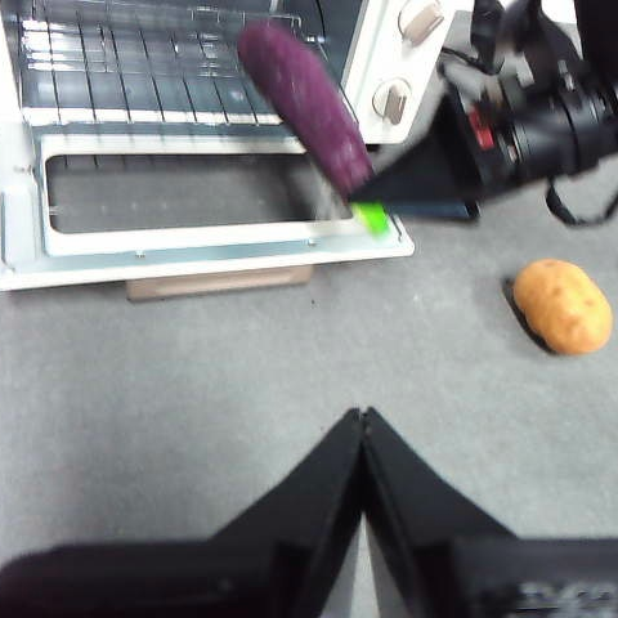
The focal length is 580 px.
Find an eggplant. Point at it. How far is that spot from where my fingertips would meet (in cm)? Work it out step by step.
Where the fingertips would meet: pixel (365, 450), depth ≈ 12.3 cm
Eggplant: pixel (307, 104), depth ≈ 36.7 cm
Ahead = object depth − fingertip depth = 36.7 − 12.3 = 24.4 cm
Right of the fingertips ≈ -3.5 cm
Down from the fingertips ≈ -15.8 cm
Total distance = √(ahead² + right² + down²) = √(24.4² + (-3.5)² + (-15.8)²) = 29.3 cm
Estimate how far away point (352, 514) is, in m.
0.106
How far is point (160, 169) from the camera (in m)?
0.514
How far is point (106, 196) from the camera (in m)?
0.478
